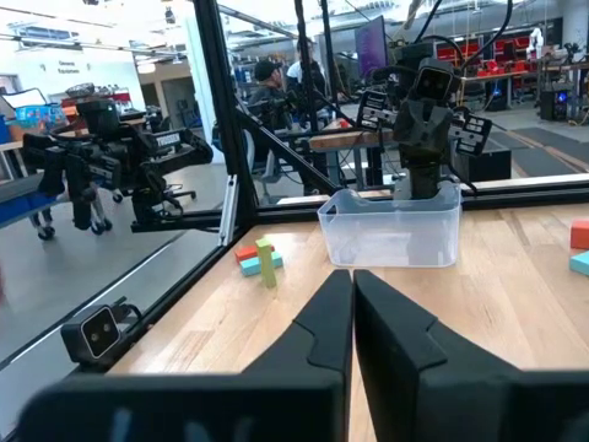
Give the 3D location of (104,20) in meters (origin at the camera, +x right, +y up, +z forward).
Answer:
(-2.389, 2.535, 5.082)

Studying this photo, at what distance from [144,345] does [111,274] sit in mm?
2752

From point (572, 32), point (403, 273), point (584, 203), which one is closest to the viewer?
point (403, 273)

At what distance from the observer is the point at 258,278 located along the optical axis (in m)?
0.586

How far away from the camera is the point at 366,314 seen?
85 millimetres

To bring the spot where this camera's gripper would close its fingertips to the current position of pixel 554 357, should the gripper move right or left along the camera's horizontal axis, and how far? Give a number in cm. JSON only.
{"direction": "right", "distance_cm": 20.8}

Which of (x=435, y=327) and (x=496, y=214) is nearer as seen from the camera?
(x=435, y=327)

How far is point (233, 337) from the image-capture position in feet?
1.476

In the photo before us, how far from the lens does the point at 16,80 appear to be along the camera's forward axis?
4867 mm

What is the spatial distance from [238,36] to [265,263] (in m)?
4.964

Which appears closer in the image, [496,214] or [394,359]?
[394,359]

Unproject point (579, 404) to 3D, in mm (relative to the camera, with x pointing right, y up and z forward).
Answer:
(25, -16, 33)

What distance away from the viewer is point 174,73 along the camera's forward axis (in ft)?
17.194

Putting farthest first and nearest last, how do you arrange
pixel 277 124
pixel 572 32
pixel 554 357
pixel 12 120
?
pixel 572 32
pixel 12 120
pixel 277 124
pixel 554 357

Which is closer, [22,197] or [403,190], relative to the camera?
[403,190]

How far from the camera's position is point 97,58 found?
5177 mm

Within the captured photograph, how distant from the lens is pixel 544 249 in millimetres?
516

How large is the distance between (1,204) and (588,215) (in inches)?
142.80

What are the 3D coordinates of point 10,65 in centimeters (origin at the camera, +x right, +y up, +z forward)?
(-334.7, 183.3, 481.8)

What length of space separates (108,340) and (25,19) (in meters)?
5.838

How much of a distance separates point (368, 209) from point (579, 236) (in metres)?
0.311

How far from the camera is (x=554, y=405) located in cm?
3.3

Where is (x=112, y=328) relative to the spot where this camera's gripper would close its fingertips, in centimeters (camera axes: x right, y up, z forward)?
(-22.2, -10.3, 34.9)

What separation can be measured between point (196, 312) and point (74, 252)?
3531mm

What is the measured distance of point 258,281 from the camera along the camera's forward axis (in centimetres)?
57.2

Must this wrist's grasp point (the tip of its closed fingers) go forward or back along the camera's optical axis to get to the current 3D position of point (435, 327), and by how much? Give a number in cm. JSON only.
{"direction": "back", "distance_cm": 3.8}

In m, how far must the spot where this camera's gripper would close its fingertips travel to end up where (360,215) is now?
0.437
